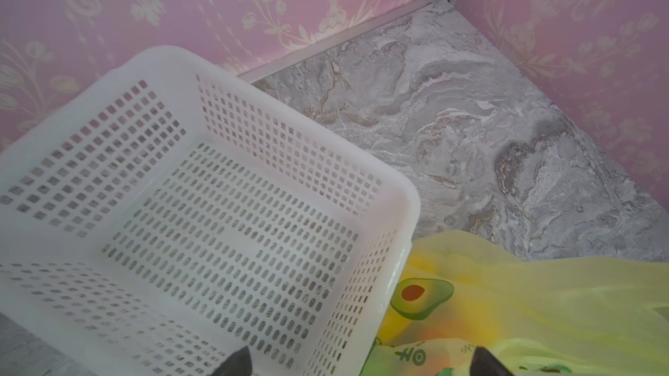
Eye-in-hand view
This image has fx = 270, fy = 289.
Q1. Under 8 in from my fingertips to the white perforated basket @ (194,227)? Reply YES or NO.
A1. NO

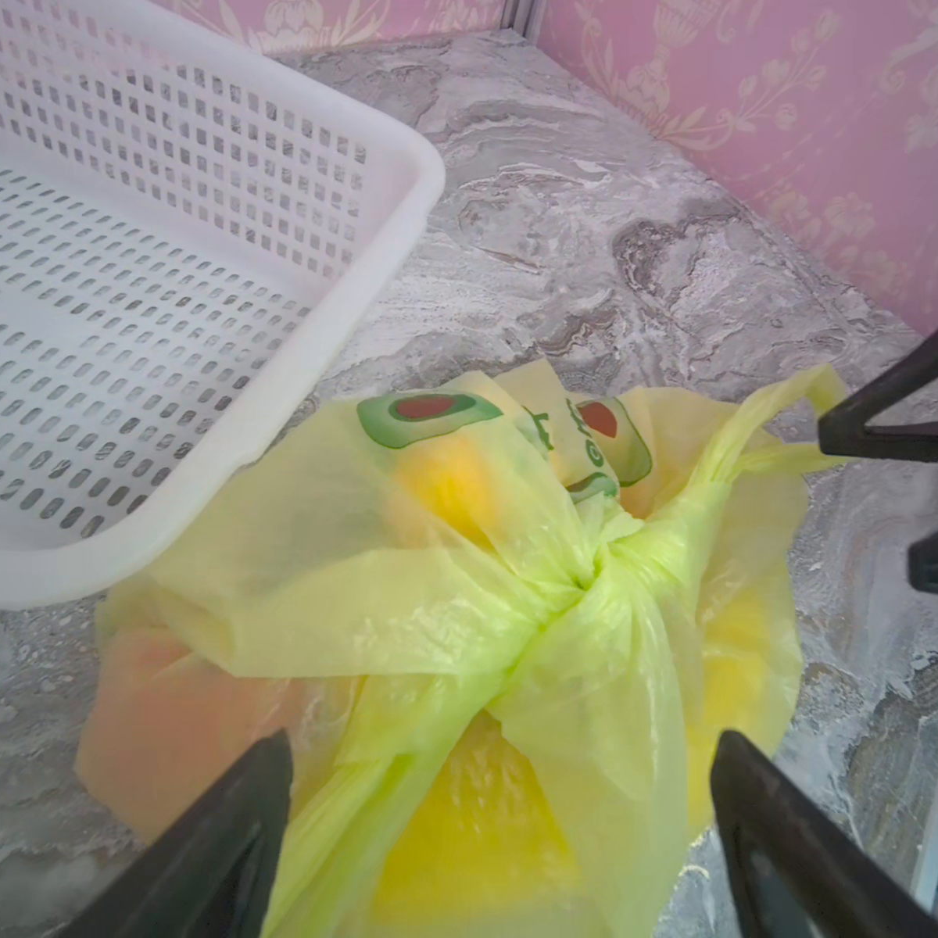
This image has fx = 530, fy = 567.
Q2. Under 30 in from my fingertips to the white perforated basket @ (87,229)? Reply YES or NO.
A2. YES

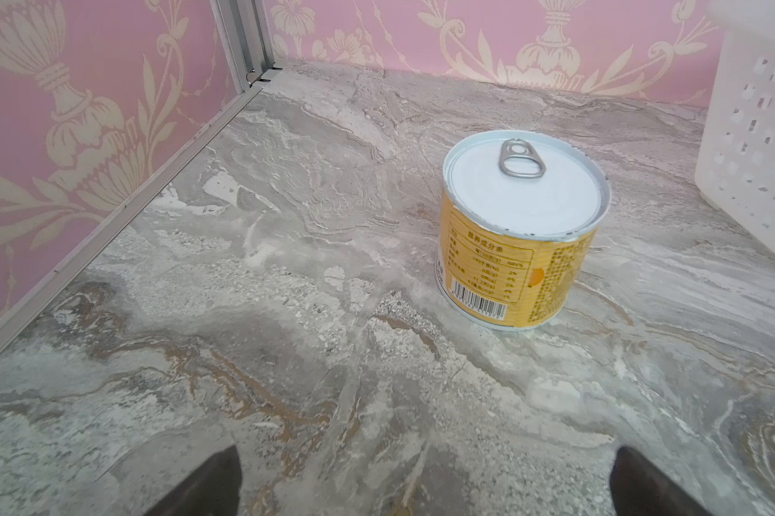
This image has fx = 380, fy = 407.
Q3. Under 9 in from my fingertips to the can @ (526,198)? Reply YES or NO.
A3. YES

